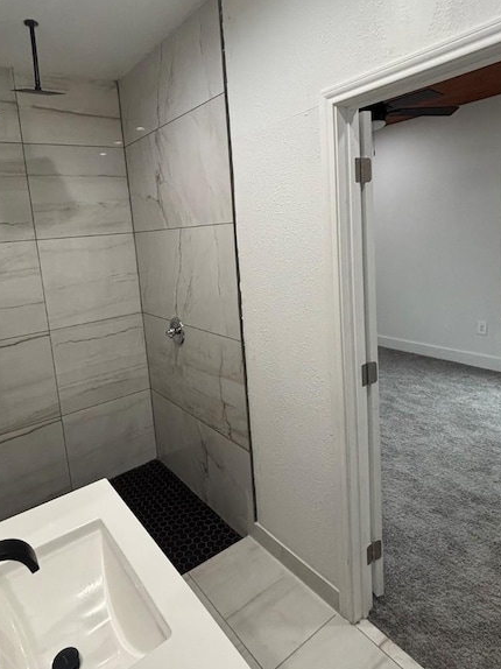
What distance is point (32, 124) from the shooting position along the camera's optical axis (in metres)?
2.15

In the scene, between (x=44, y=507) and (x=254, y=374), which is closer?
(x=44, y=507)

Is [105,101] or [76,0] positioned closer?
[76,0]

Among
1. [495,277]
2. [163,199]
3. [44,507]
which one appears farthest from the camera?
[495,277]

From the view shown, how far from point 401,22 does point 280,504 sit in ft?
6.33

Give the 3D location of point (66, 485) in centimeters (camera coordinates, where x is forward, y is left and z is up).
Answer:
(267, 118, -94)

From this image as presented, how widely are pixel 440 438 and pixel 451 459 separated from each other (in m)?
0.27

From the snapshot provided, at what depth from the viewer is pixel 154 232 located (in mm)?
2426

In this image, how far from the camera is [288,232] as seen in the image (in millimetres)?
1626

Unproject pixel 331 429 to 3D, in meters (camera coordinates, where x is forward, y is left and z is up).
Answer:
(1.70, -0.30, -0.35)

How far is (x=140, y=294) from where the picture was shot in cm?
276

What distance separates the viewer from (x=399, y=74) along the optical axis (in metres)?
1.17

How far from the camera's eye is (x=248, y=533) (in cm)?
234

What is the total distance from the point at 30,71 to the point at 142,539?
2428 mm

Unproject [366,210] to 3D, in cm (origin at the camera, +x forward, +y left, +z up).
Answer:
(153, -41, 46)

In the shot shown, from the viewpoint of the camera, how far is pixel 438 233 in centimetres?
447

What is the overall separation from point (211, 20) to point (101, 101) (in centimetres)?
104

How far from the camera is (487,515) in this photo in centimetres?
248

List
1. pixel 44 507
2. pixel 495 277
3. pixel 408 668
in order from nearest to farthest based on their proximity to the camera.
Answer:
pixel 44 507 < pixel 408 668 < pixel 495 277

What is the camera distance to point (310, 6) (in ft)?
4.32

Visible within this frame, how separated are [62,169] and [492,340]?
4.11 metres

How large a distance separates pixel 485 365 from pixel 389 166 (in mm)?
2311

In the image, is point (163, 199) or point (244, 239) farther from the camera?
point (163, 199)
